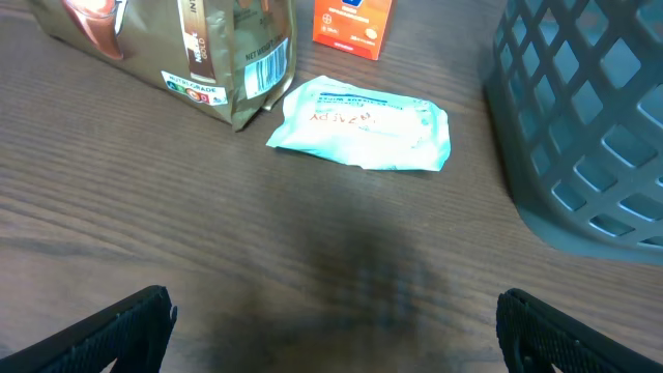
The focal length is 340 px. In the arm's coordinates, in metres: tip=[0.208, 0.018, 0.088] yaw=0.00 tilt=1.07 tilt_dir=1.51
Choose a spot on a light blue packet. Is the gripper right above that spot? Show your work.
Light blue packet: pixel (374, 130)
Spot straight below the gripper: (310, 358)
Gap right in the image ~ 0.036 m
Gap up in the image ~ 0.140 m
Image right, in the arm's axes = (cos(yaw), sin(yaw)) = (cos(0.00), sin(0.00)) = (1.000, 0.000)
Image up, in the arm's axes = (-sin(yaw), cos(yaw)) = (0.000, 1.000)
Move = gap right * image right + gap up * image up = 0.036 * (1.000, 0.000) + 0.140 * (0.000, 1.000) = (0.036, 0.140) m
New position = tip + move = (0.208, 0.018) + (0.036, 0.140) = (0.244, 0.158) m
Distance to move = sqrt(0.036**2 + 0.140**2) = 0.145 m
Lined up (within 0.02 m)? 0.145 >= 0.02, so no
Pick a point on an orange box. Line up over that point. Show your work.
Orange box: pixel (350, 22)
Spot straight below the gripper: (310, 358)
Gap right in the image ~ 0.021 m
Gap up in the image ~ 0.268 m
Image right, in the arm's axes = (cos(yaw), sin(yaw)) = (cos(0.00), sin(0.00)) = (1.000, 0.000)
Image up, in the arm's axes = (-sin(yaw), cos(yaw)) = (0.000, 1.000)
Move = gap right * image right + gap up * image up = 0.021 * (1.000, 0.000) + 0.268 * (0.000, 1.000) = (0.021, 0.268) m
New position = tip + move = (0.208, 0.018) + (0.021, 0.268) = (0.229, 0.286) m
Distance to move = sqrt(0.021**2 + 0.268**2) = 0.269 m
Already lined up (within 0.02 m)? 0.269 >= 0.02, so no
